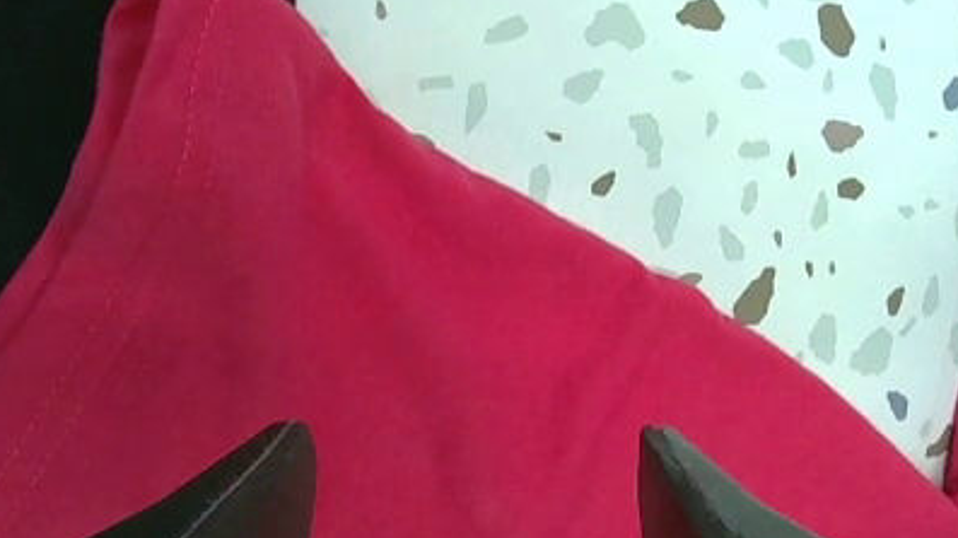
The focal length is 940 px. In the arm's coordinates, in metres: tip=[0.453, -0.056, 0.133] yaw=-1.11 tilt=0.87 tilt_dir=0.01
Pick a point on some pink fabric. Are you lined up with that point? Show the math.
Pink fabric: pixel (259, 256)
Going straight down, the gripper lands at: (300, 351)
Offset right in the image ≈ -0.012 m
Offset up in the image ≈ 0.025 m
Image right, in the arm's axes = (cos(yaw), sin(yaw)) = (cos(-1.11), sin(-1.11)) = (0.445, -0.896)
Image up, in the arm's axes = (-sin(yaw), cos(yaw)) = (0.896, 0.445)
Move = offset right × image right + offset up × image up = -0.012 × (0.445, -0.896) + 0.025 × (0.896, 0.445) = (0.017, 0.022) m
Goal = tip + move = (0.453, -0.056) + (0.017, 0.022) = (0.470, -0.034) m
Length of the move = √(0.017² + 0.022²) = 0.028 m
Lined up (within 0.02 m)? 0.028 ≥ 0.02, so no
